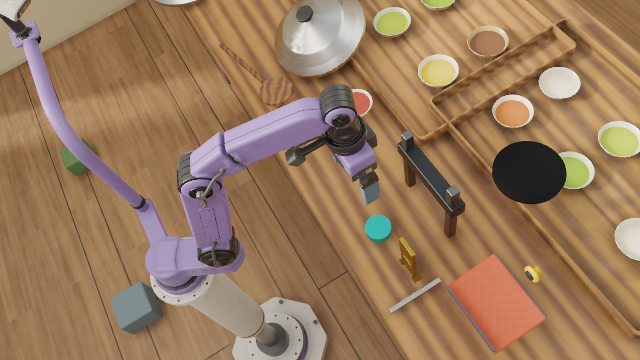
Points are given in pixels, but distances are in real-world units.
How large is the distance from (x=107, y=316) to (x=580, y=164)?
1.952 meters

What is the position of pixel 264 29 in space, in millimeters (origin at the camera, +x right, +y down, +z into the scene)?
(-192, -522, 1878)

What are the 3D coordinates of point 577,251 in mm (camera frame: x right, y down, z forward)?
(636, 177, 1337)

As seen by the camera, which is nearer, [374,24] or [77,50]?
[374,24]

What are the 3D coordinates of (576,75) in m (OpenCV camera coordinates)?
(0.726, -0.296, 1.532)

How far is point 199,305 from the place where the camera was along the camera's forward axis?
1.361 m

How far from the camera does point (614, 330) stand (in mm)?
1247

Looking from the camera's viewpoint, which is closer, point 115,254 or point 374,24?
point 374,24

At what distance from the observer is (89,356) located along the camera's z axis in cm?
227.2

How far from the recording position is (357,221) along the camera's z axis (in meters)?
1.486

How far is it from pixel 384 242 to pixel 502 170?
0.372 m

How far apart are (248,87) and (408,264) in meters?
0.807

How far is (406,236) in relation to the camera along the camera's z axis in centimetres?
144.1

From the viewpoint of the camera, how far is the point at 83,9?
3.114 meters

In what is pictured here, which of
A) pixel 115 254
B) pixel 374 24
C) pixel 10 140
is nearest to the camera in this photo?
pixel 374 24

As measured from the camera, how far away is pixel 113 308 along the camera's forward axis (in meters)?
2.222

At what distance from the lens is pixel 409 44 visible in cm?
172.6

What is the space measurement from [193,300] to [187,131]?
1.606 metres

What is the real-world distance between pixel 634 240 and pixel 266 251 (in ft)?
4.738

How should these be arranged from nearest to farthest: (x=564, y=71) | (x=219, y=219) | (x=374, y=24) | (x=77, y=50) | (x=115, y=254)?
(x=219, y=219)
(x=564, y=71)
(x=374, y=24)
(x=115, y=254)
(x=77, y=50)

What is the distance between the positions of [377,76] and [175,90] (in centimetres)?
151.2

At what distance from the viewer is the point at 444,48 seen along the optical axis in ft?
5.559

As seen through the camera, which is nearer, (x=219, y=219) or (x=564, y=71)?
(x=219, y=219)
